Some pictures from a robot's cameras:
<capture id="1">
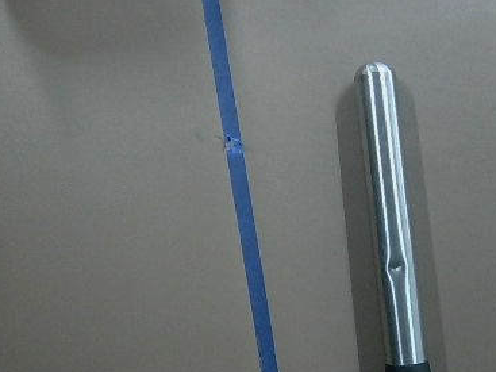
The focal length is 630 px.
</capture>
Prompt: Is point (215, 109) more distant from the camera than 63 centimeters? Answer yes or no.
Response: No.

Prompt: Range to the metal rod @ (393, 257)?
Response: The picture puts the metal rod @ (393, 257) at a depth of 34.7 centimeters.

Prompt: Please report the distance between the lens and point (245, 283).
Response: The estimated depth of point (245, 283) from the camera is 36.8 centimeters.

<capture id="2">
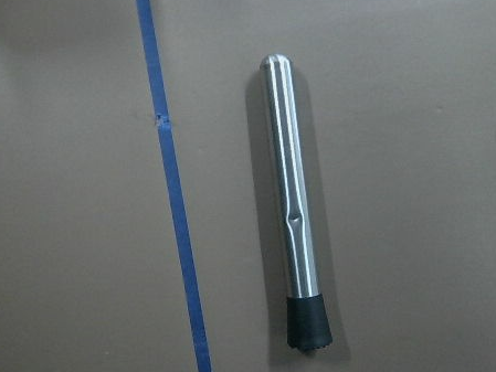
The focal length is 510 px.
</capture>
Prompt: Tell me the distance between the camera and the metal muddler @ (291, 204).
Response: The picture puts the metal muddler @ (291, 204) at a depth of 36.3 centimeters.

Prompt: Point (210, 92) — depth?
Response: Relative to the camera, point (210, 92) sits at a depth of 37.5 centimeters.

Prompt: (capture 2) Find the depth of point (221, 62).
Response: Relative to the camera, point (221, 62) sits at a depth of 37.6 centimeters.

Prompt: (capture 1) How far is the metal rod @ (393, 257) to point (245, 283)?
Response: A straight line from the metal rod @ (393, 257) to point (245, 283) would be 8.8 centimeters long.

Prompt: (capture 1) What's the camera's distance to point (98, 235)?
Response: Looking through the camera, point (98, 235) is about 37.2 centimeters away.

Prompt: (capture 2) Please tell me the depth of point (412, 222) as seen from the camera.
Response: The depth of point (412, 222) is 39.1 centimeters.

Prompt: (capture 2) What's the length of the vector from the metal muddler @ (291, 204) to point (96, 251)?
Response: The metal muddler @ (291, 204) and point (96, 251) are 14.4 centimeters apart.

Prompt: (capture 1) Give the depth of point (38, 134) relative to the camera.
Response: The range from the camera to point (38, 134) is 37.6 centimeters.

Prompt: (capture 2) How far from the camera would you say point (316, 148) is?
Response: Point (316, 148) sits 38.4 centimeters from the camera.

